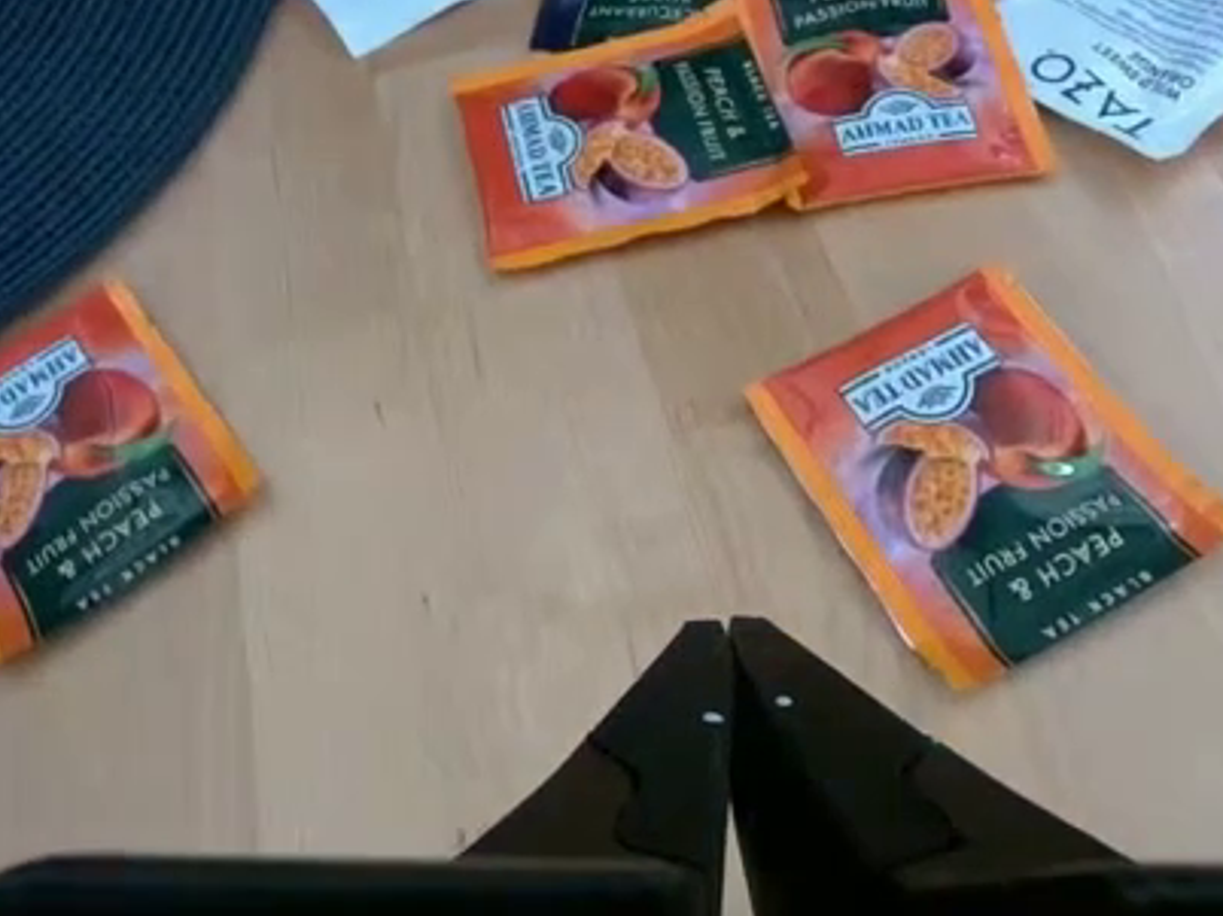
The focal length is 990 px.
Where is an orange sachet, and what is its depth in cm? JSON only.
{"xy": [1008, 500], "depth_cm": 19.0}
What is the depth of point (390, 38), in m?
0.267
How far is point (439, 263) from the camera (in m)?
0.233
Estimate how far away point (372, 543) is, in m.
0.203
